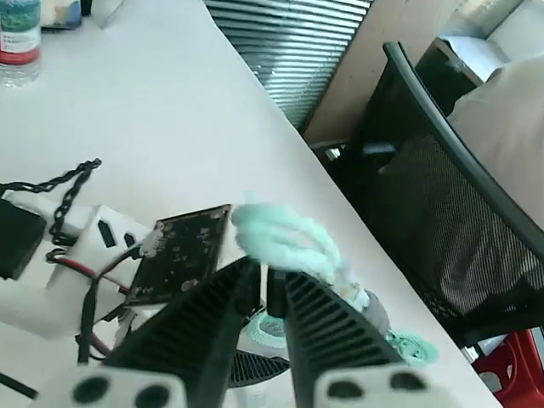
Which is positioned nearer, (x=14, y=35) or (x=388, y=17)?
(x=14, y=35)

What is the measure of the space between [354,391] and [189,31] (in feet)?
2.33

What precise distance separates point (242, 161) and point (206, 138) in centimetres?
6.2

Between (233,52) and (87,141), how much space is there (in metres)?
0.36

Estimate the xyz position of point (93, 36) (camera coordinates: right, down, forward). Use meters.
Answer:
(-0.271, -0.240, 0.551)

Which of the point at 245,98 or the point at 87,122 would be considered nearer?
the point at 87,122

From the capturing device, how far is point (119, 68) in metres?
0.54

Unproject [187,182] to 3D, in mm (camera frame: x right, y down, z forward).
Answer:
(-121, -28, 490)

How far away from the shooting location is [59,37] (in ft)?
1.70

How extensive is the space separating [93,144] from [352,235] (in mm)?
376

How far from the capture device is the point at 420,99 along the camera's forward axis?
59.8cm

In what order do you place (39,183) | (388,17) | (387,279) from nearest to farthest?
(39,183)
(387,279)
(388,17)

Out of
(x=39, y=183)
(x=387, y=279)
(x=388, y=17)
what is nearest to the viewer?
(x=39, y=183)

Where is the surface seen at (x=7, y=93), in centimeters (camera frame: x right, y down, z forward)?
(-31.1, -12.5, 43.3)

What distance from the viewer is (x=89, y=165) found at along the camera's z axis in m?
0.43

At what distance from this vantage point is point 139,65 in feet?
1.85

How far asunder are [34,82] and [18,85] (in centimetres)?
1.9

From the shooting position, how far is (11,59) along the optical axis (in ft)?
1.38

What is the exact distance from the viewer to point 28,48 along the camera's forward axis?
426 millimetres

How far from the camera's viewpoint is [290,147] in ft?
2.07

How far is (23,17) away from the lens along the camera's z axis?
397 mm

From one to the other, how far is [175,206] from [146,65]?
0.25 metres

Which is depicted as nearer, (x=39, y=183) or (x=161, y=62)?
(x=39, y=183)
